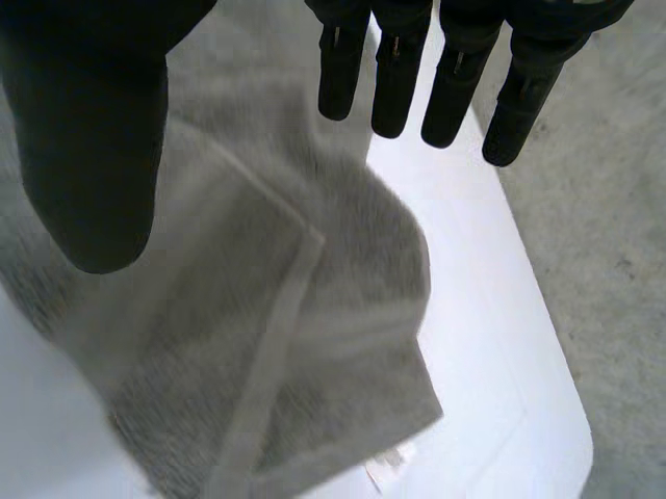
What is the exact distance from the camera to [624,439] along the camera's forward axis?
53.4cm

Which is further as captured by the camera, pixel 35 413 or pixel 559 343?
pixel 559 343

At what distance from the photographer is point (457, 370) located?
376 mm

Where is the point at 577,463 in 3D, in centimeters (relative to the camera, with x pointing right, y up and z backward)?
(30.9, -27.1, -50.6)

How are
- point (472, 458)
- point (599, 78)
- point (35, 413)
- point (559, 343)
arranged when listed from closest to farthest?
1. point (35, 413)
2. point (472, 458)
3. point (599, 78)
4. point (559, 343)

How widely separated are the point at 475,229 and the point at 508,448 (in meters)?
0.237

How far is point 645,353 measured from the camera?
50.8 cm

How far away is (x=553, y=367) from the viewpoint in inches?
20.91

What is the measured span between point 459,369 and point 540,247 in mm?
286

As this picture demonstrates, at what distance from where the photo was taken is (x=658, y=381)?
1.651 feet

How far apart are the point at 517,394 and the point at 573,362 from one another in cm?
18.0

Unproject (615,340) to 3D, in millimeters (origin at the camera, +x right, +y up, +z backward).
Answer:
(372, -123, -528)

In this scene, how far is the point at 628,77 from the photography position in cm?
48.0

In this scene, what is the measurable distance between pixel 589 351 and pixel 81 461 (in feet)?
1.954

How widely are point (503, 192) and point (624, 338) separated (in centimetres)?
24.4

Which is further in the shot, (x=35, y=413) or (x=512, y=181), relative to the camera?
(x=512, y=181)

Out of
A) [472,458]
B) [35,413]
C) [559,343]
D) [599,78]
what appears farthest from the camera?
[559,343]

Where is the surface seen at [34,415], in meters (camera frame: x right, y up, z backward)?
(-0.121, -0.069, -0.166)

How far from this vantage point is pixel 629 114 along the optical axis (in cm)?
48.5

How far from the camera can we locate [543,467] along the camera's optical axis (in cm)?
44.2

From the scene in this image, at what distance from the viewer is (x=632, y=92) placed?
47.9 cm

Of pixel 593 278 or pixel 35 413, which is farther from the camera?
pixel 593 278

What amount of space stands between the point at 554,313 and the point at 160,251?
0.547 metres
